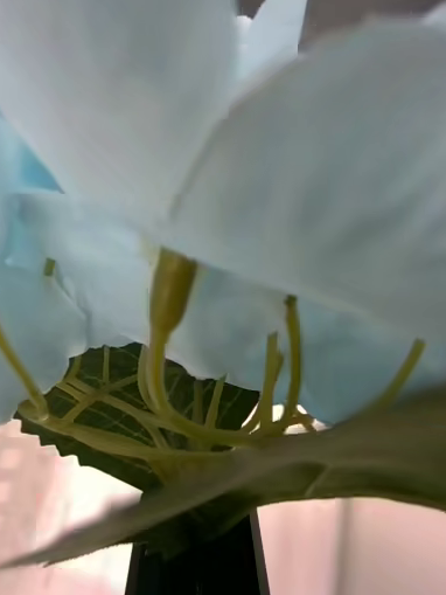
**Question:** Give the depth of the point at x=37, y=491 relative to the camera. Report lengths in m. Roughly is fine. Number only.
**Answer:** 0.43

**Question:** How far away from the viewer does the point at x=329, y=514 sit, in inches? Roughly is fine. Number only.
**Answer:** 15

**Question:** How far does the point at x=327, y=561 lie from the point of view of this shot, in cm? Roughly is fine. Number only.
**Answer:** 37

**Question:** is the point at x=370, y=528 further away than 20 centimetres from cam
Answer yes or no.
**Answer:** Yes

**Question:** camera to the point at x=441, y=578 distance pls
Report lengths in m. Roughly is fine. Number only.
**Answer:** 0.35

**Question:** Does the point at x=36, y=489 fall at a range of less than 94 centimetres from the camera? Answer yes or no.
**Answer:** Yes

